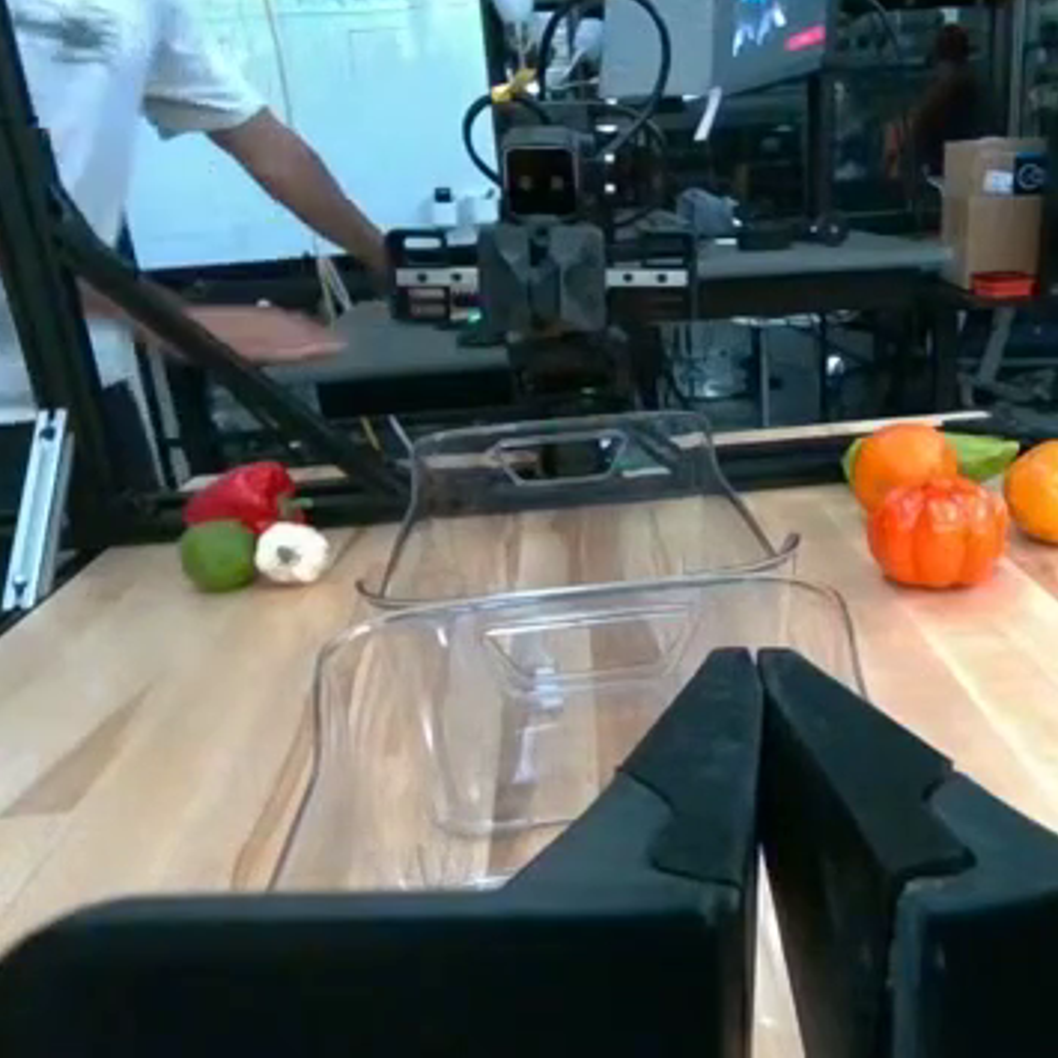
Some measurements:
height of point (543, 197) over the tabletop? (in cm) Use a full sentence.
Measured up from the tabletop, point (543, 197) is at 23.0 cm.
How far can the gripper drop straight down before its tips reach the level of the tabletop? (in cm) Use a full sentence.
To bring its tips level with the tabletop, the hand must descend 19.2 cm.
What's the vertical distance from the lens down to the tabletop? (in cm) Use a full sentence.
The lens's height over the tabletop is 24.9 cm.
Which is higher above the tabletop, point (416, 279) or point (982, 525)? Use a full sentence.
Of point (416, 279) and point (982, 525), point (416, 279) is higher.
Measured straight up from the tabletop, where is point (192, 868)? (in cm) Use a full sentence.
Relative to the tabletop, the height of point (192, 868) is 0.0 cm.
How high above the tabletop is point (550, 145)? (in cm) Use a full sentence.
Point (550, 145) is 25.8 cm above the tabletop.
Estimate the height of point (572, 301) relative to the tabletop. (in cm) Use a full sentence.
Point (572, 301) is 17.6 cm above the tabletop.
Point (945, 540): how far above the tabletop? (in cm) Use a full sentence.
Measured up from the tabletop, point (945, 540) is at 3.1 cm.
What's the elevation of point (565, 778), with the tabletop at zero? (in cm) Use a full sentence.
Point (565, 778) is 0.0 cm above the tabletop.
